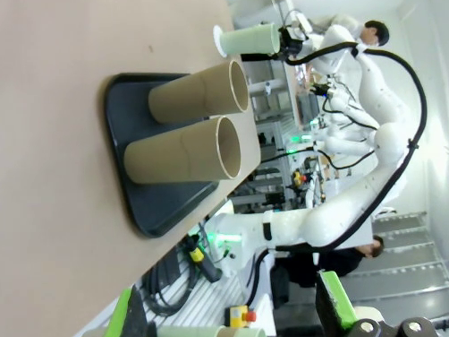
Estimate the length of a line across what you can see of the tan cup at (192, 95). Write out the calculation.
Real size ≈ 16.9 cm
Endpoints: (149, 105), (246, 84)
Apparent size = sqrt((246 - 149)^2 + (105 - 84)^2) = 99 px
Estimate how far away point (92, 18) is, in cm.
43.7
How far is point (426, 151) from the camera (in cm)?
418.2
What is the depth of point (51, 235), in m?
0.337
